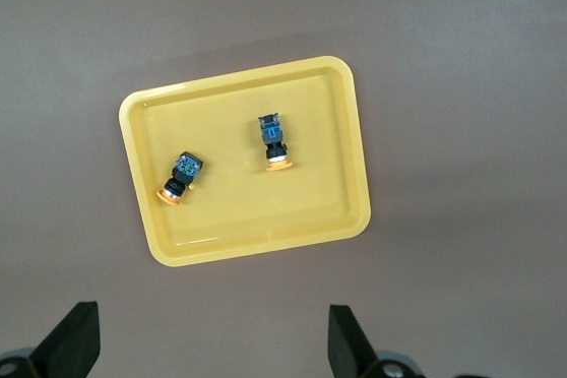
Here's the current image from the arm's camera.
0.8 m: is the yellow tray near column 343, row 170 wider than that? Answer yes or no.
No.

